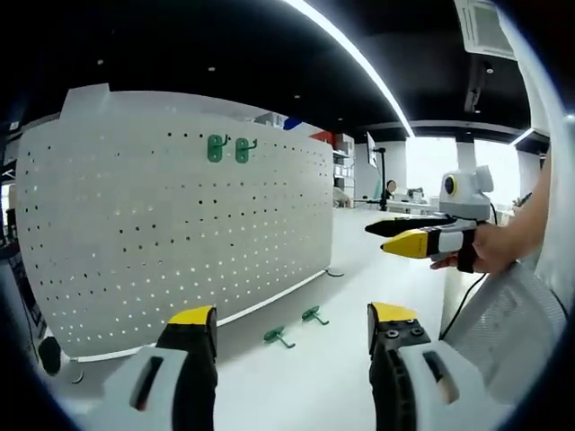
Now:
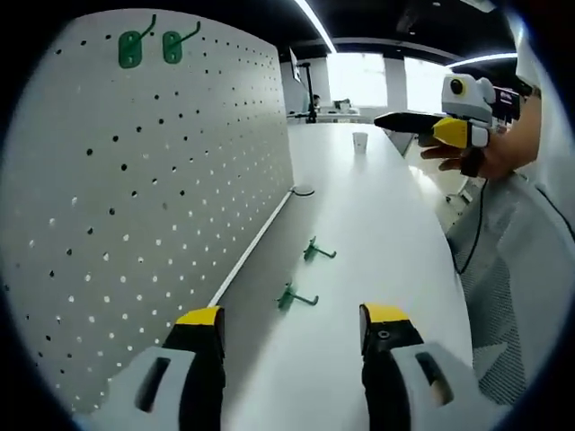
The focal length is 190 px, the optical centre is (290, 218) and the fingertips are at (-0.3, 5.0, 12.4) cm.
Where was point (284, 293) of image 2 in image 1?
[273, 332]
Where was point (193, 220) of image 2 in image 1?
[233, 264]
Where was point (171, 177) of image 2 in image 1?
[226, 234]
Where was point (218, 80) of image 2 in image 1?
[274, 176]
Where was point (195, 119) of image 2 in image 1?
[252, 203]
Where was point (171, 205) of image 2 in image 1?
[220, 249]
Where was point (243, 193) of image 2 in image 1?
[276, 260]
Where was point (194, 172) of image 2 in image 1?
[243, 236]
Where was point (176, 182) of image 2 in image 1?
[229, 238]
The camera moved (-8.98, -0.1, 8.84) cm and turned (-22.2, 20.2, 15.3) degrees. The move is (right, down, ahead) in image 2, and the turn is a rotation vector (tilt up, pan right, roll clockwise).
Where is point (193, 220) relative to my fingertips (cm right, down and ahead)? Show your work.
Same point in image 1: (233, 264)
Lens distortion: too large to triangulate
Depth by eye ~ 19.2 cm
Right of the camera ~ -10.8 cm
Down from the camera ~ 0.2 cm
From the fingertips = (right, down, depth) - fingertips = (-10.8, 0.2, 19.2) - (-0.3, 5.0, 12.4) = (-10.5, -4.8, 6.8) cm
Would closing now pinch that exact spot? no
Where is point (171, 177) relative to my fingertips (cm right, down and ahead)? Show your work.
Same point in image 1: (226, 234)
Lens distortion: too large to triangulate
Depth by eye ~ 15.5 cm
Right of the camera ~ -11.6 cm
Down from the camera ~ -4.0 cm
From the fingertips = (right, down, depth) - fingertips = (-11.6, -4.0, 15.5) - (-0.3, 5.0, 12.4) = (-11.3, -9.0, 3.1) cm
Would closing now pinch that exact spot? no
